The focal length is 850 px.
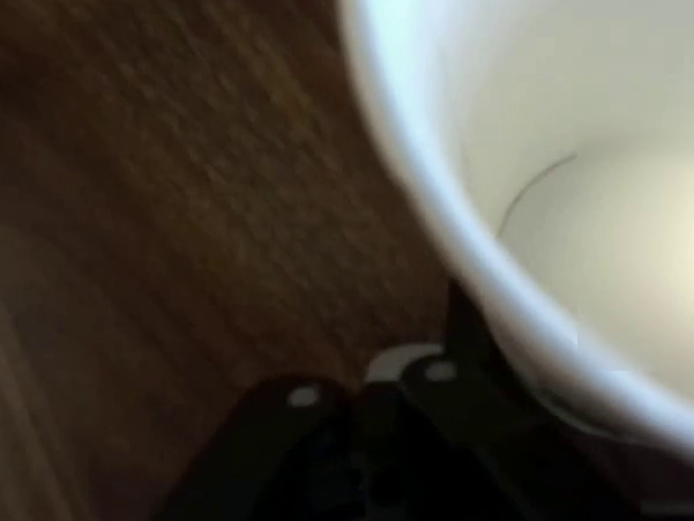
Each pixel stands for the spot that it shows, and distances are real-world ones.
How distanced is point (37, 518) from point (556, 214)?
0.12 meters

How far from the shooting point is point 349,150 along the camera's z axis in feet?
0.61

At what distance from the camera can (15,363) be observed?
180mm

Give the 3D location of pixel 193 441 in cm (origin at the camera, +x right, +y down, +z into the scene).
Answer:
(-2.9, 3.5, 17.1)

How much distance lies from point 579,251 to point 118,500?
0.10 metres

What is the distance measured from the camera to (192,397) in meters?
0.17

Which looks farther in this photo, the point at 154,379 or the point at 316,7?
the point at 316,7

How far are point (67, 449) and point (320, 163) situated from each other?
0.245 ft

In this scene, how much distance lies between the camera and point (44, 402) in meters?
0.18

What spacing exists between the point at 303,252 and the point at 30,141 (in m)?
0.07

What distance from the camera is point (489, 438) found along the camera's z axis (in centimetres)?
9.9

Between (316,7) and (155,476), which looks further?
(316,7)

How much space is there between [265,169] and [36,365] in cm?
5.9

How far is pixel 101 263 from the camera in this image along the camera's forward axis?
0.605ft

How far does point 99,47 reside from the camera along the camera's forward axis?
0.658 feet

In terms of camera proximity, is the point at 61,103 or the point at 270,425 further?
the point at 61,103

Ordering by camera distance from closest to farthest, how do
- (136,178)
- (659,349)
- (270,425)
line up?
1. (270,425)
2. (659,349)
3. (136,178)

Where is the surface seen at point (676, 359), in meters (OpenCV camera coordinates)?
(0.066, 0.020, 0.163)

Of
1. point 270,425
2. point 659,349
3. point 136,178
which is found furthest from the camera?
point 136,178

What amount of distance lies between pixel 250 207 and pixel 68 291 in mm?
39

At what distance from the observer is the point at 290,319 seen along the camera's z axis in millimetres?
176

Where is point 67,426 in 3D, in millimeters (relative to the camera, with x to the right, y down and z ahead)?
(-53, 32, 175)

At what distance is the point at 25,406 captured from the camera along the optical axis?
17.7cm
